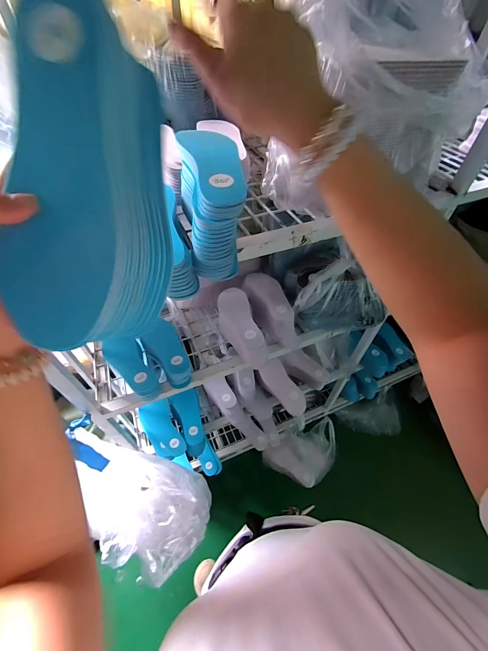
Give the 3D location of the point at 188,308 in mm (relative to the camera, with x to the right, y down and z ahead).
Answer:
(-165, -49, 842)

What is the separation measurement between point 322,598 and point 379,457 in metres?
1.368

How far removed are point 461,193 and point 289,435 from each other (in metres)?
1.007

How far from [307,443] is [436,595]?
1.096 meters

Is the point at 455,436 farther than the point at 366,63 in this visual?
No

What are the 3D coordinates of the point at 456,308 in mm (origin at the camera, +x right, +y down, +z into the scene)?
(177, -14, 238)

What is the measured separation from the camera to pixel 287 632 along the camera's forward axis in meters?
0.204

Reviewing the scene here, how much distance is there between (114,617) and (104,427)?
0.962 meters

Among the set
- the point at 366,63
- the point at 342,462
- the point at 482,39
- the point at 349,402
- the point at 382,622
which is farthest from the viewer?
the point at 342,462

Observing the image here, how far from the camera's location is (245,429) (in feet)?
3.921

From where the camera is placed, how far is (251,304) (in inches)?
29.22

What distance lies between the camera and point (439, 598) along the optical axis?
0.621 ft

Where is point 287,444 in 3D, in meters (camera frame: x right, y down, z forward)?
(0.182, 0.504, 1.196)

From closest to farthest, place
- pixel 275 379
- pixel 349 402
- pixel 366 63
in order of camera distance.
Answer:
pixel 366 63 → pixel 275 379 → pixel 349 402

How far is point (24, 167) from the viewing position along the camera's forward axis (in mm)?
165

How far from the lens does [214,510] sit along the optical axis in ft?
4.280

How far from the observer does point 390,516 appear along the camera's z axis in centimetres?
130.8

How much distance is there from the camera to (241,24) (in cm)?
19.3

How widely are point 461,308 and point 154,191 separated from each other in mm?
264

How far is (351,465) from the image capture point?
1.439 meters

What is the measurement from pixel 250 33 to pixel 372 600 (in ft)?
1.304

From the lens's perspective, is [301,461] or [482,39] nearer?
[482,39]

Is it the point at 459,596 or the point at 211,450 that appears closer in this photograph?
the point at 459,596
